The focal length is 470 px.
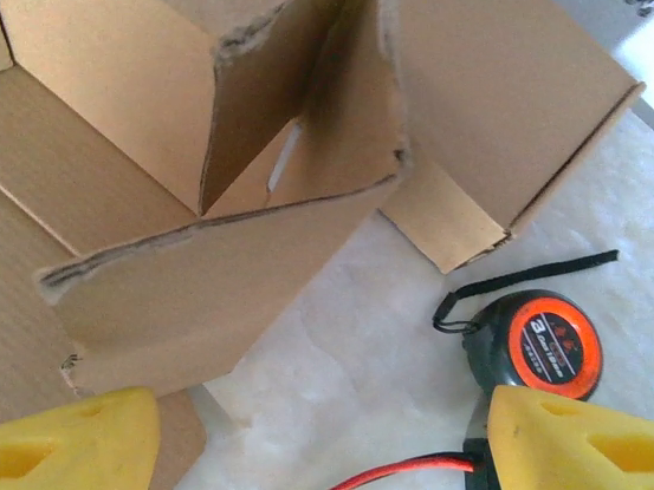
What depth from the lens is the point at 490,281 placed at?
0.242 m

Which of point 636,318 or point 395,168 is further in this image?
point 636,318

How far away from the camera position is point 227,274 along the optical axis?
0.233 feet

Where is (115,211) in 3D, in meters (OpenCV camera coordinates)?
(-0.095, -0.015, 0.208)

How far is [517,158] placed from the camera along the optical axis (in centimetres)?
21.6

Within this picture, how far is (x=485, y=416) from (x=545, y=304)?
0.201 ft

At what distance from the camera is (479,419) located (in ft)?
0.727

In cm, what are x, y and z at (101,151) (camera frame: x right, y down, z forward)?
(-10.6, -4.4, 21.5)

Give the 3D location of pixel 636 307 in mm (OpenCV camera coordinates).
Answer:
(182, 37, 274)

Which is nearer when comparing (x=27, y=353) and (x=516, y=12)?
(x=27, y=353)

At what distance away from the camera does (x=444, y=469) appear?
209 millimetres

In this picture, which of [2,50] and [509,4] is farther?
[509,4]

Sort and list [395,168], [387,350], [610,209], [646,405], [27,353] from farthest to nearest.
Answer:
[610,209], [646,405], [387,350], [27,353], [395,168]

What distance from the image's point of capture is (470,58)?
0.232 m

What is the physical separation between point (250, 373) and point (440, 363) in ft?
0.301

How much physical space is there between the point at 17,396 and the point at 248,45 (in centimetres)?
16.9

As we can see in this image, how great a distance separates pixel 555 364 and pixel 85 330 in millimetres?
194

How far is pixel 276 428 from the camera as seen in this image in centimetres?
19.5

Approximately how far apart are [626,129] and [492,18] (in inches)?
6.03

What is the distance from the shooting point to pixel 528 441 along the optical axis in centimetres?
8.0

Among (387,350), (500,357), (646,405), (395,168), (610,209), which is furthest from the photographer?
(610,209)

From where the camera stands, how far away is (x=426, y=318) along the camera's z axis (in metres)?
0.233

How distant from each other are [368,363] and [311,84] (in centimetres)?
13.8
